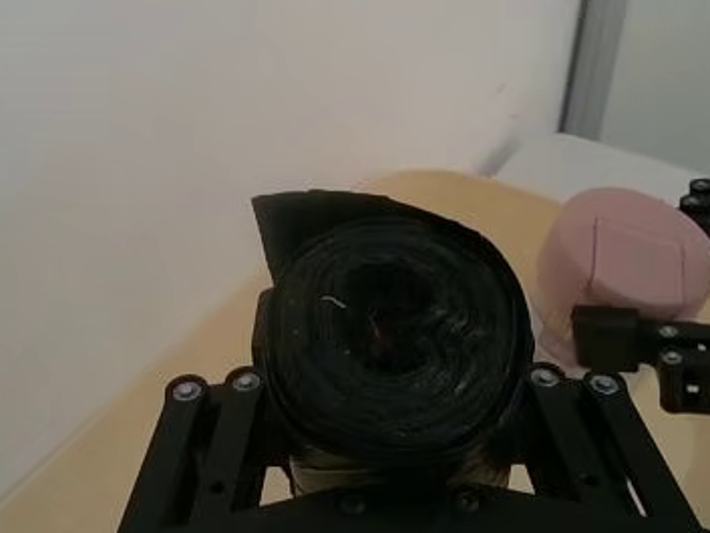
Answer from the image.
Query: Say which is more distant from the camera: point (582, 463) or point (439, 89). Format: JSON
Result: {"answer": "point (439, 89)"}
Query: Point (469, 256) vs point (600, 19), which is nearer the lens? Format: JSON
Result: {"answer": "point (469, 256)"}
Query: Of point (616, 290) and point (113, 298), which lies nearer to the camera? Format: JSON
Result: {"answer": "point (616, 290)"}
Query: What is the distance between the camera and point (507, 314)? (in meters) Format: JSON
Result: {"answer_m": 0.146}
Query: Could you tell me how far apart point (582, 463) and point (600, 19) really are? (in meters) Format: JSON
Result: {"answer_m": 0.597}
